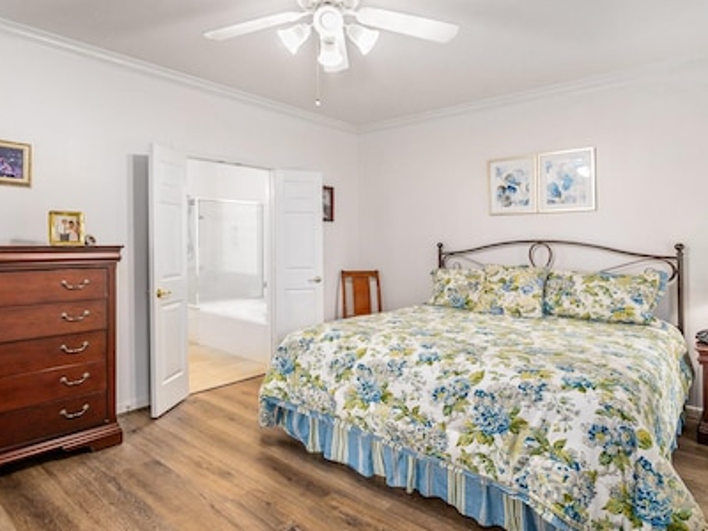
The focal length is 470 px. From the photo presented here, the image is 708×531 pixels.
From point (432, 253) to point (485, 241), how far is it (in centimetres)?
59

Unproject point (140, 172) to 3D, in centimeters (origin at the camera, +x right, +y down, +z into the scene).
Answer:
(-160, -70, 355)

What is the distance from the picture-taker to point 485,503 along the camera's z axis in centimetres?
209

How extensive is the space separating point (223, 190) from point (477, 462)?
203 inches

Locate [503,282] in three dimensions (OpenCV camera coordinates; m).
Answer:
(1.20, 0.13, 3.78)

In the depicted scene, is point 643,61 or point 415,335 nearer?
point 415,335

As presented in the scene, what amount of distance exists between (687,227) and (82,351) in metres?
4.16

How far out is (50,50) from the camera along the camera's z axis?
10.1 feet

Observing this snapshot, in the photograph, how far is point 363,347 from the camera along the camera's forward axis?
263 centimetres

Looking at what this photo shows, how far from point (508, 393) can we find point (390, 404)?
617mm

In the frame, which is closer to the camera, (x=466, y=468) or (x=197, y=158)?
(x=466, y=468)

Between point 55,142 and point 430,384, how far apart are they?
2850mm

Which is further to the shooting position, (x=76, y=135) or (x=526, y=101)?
(x=526, y=101)

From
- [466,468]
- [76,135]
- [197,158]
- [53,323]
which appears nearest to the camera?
[466,468]

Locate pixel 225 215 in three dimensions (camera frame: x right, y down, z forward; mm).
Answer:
(-1777, -703, 6555)

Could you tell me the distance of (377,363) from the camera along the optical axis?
2.50 metres

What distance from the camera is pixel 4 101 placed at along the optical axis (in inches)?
114

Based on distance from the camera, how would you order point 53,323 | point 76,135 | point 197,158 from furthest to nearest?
1. point 197,158
2. point 76,135
3. point 53,323

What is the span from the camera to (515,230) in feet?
13.9

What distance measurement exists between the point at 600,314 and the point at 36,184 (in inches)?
153

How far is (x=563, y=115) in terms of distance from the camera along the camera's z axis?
3.93 metres

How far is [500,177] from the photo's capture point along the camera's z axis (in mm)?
4297

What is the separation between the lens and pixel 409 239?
4.99 meters
